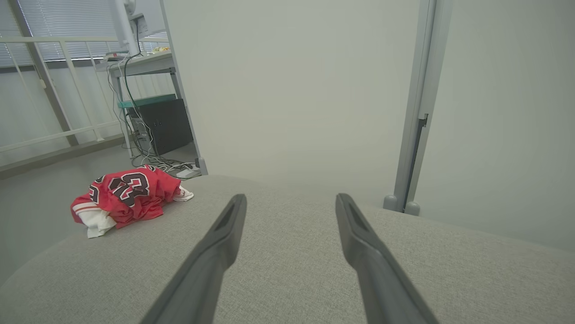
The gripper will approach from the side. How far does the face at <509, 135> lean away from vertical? 1 deg.
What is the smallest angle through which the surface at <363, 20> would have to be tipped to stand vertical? 2 deg.
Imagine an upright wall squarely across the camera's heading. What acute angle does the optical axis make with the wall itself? 71 deg.
